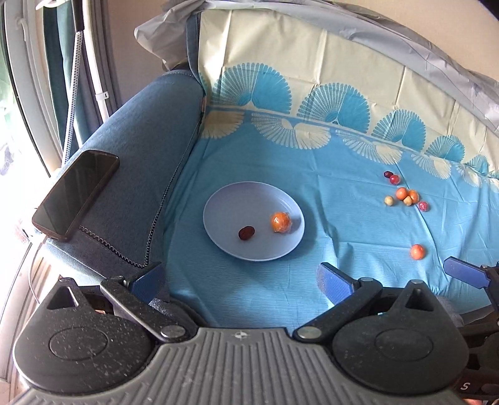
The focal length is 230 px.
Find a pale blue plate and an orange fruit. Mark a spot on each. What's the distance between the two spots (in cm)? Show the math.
Pale blue plate: pixel (243, 199), depth: about 48.9 cm
Orange fruit: pixel (280, 222), depth: about 42.9 cm
Offset in the image plane: about 8.1 cm
Depth offset = 48.9 - 42.9 = 6.0 cm
Straight-line distance = sqrt(offset in the image plane^2 + depth offset^2) = sqrt(8.1^2 + 6.0^2) = 10.1 cm
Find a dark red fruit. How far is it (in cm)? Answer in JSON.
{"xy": [246, 233], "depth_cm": 42.3}
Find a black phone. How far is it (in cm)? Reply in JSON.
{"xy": [76, 193], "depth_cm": 26.0}
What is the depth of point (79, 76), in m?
0.58
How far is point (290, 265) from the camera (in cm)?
40.0
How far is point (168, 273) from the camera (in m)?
0.35
